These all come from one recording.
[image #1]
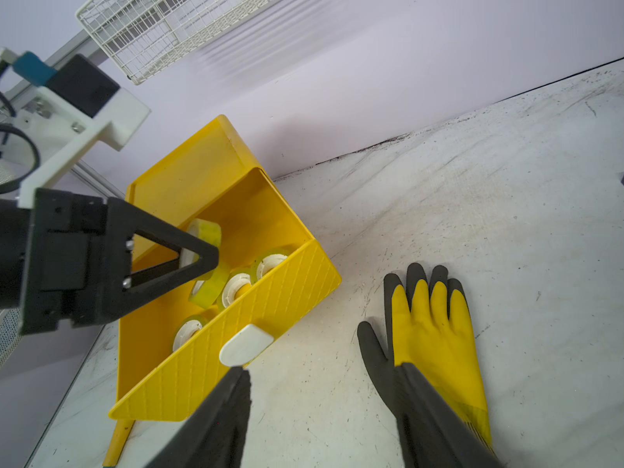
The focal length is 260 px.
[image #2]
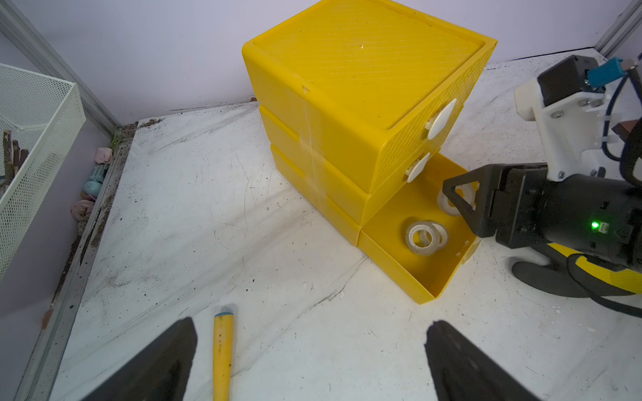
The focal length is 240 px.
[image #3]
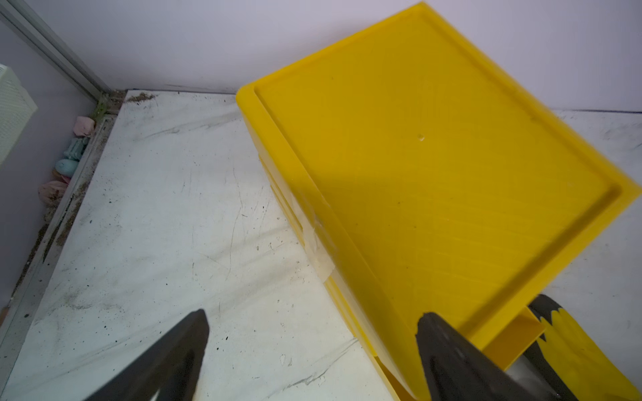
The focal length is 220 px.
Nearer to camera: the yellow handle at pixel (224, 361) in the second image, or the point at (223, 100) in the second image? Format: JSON {"result": "yellow handle at pixel (224, 361) in the second image"}
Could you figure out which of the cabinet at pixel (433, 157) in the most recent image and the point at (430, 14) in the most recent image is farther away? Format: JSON {"result": "point at (430, 14) in the most recent image"}
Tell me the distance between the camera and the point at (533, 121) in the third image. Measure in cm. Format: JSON {"result_cm": 15.8}
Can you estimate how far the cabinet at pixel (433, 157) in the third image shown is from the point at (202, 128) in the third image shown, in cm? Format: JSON {"result_cm": 40.8}
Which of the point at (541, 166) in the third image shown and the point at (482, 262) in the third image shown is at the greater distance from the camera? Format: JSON {"result": "point at (541, 166) in the third image shown"}
